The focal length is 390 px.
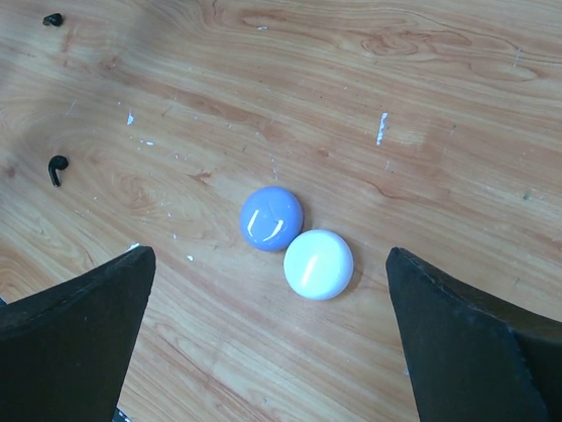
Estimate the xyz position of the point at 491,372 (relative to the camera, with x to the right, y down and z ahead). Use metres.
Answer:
(0.041, 0.032, 0.076)

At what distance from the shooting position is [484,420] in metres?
0.08

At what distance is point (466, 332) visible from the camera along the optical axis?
0.09m

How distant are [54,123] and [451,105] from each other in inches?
16.23

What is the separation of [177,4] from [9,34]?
27.6cm

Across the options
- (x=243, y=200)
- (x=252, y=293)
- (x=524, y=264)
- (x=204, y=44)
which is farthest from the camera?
(x=204, y=44)

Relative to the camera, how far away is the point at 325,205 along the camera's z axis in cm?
29.7

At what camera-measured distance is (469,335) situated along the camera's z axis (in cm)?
8.5

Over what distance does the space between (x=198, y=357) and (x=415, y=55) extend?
28.9cm

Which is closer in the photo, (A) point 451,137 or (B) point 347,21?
(A) point 451,137

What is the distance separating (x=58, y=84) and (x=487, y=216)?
1.542ft

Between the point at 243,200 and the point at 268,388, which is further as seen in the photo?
the point at 243,200

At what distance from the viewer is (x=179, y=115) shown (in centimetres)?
37.4

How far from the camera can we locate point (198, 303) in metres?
0.32

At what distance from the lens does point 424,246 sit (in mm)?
264

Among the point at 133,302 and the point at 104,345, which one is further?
the point at 133,302

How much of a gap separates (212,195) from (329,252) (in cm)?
12.3

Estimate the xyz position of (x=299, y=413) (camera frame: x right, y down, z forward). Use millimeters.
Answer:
(13, 139, 270)

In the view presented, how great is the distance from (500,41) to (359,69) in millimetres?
102

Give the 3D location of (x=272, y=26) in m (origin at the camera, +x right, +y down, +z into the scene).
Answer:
(-0.007, -0.168, 0.355)

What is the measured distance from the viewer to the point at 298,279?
272 millimetres

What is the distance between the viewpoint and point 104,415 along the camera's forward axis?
0.368 ft

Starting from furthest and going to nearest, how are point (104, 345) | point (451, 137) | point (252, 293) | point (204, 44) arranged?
point (204, 44)
point (252, 293)
point (451, 137)
point (104, 345)
